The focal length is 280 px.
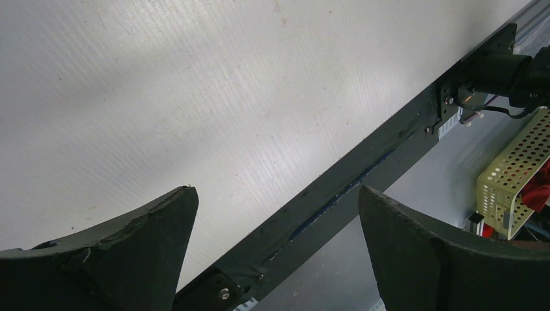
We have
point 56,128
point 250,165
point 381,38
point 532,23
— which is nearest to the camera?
point 56,128

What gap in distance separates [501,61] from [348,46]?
276 millimetres

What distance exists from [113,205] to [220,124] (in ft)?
0.388

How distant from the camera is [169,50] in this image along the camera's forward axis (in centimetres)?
22.3

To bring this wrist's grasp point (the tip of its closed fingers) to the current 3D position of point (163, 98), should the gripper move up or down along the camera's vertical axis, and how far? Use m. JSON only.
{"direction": "up", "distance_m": 0.058}

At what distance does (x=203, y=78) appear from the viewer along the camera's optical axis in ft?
0.805

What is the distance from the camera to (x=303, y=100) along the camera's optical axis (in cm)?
31.0

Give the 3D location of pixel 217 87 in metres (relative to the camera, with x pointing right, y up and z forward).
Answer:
(-0.057, 0.053, 0.255)

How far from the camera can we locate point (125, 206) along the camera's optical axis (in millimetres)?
250

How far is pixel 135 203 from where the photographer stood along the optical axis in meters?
0.254

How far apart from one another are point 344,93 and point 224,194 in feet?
0.589

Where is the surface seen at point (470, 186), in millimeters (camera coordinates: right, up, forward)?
(443, -95, 661)

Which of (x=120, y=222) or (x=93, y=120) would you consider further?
(x=93, y=120)

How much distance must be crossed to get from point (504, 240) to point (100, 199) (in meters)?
0.876

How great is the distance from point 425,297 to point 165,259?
0.092 metres

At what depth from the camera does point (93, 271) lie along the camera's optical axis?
0.221 ft

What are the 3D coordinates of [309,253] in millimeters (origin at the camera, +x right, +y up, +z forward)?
(41, -161, 423)

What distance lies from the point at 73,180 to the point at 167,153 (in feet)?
0.240

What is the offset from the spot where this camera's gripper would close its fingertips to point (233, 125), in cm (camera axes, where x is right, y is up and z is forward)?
(-4.5, 4.0, 12.7)

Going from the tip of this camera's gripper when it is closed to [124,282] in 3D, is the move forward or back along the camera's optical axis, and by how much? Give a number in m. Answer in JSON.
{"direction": "back", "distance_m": 0.068}

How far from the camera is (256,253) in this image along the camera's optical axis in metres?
0.362

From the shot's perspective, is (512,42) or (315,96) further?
(512,42)

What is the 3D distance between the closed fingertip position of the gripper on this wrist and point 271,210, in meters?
0.205

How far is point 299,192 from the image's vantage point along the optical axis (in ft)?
1.181

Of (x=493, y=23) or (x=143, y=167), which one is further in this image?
(x=493, y=23)

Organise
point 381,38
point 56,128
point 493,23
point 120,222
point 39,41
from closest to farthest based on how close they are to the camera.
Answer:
1. point 120,222
2. point 39,41
3. point 56,128
4. point 381,38
5. point 493,23

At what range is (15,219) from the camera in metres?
0.210
